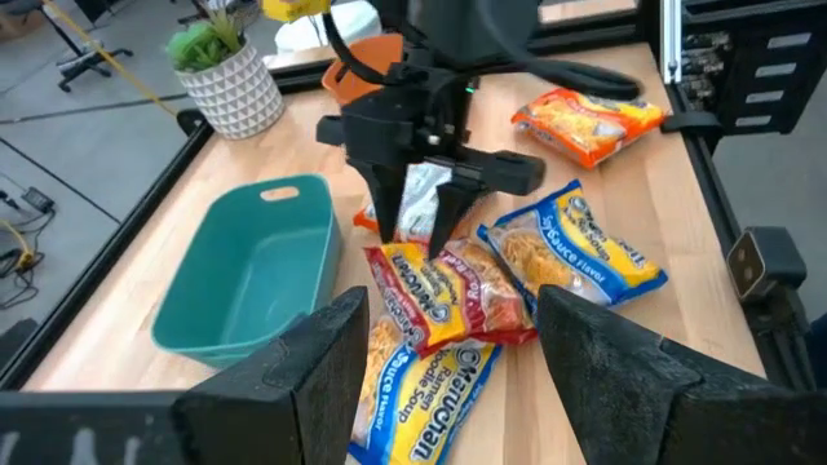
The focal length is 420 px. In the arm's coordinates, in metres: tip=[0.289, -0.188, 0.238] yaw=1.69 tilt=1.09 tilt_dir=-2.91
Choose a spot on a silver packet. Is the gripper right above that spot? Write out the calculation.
Silver packet: pixel (419, 202)
Where the gripper would land: below the image
Offset right in the image ≈ -0.053 m
Offset up in the image ≈ 0.276 m
Image right, in the arm's axes = (cos(yaw), sin(yaw)) = (cos(1.69), sin(1.69)) = (-0.119, 0.993)
Image up, in the arm's axes = (-sin(yaw), cos(yaw)) = (-0.993, -0.119)
Move = offset right × image right + offset up × image up = -0.053 × (-0.119, 0.993) + 0.276 × (-0.993, -0.119) = (-0.268, -0.085) m
New position = tip + move = (0.289, -0.188) + (-0.268, -0.085) = (0.021, -0.273) m
Distance to move = √((-0.268)² + (-0.085)²) = 0.281 m
Lined up (within 0.02 m)? 0.281 ≥ 0.02, so no
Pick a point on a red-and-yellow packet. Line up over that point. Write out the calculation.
Red-and-yellow packet: pixel (461, 287)
Where the gripper would land: below the image
Offset right in the image ≈ -0.012 m
Offset up in the image ≈ 0.141 m
Image right, in the arm's axes = (cos(yaw), sin(yaw)) = (cos(1.69), sin(1.69)) = (-0.119, 0.993)
Image up, in the arm's axes = (-sin(yaw), cos(yaw)) = (-0.993, -0.119)
Move = offset right × image right + offset up × image up = -0.012 × (-0.119, 0.993) + 0.141 × (-0.993, -0.119) = (-0.139, -0.029) m
New position = tip + move = (0.289, -0.188) + (-0.139, -0.029) = (0.150, -0.217) m
Distance to move = √((-0.139)² + (-0.029)²) = 0.142 m
Already lined up (within 0.02 m)? 0.142 ≥ 0.02, so no
